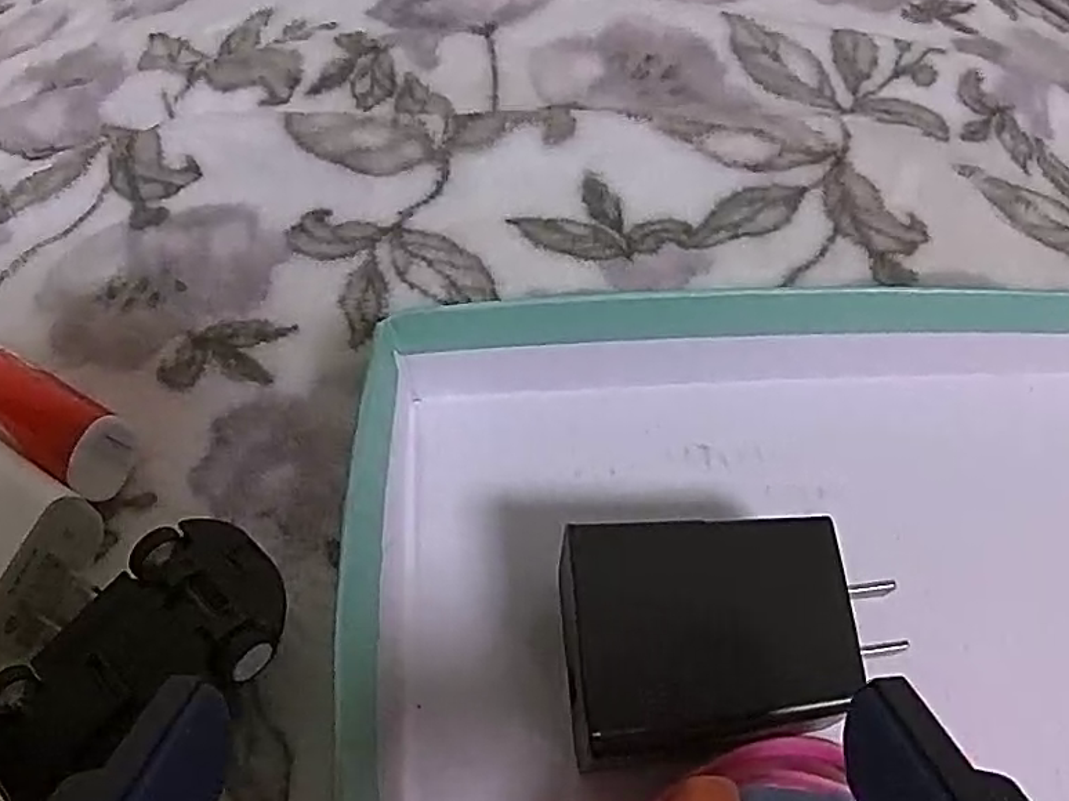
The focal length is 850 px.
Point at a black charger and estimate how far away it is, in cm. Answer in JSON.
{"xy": [702, 638], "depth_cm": 13.9}
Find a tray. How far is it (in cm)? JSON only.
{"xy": [1061, 316], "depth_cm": 17.7}
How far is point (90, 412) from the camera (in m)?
0.172
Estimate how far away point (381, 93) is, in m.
0.246
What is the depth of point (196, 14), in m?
0.278
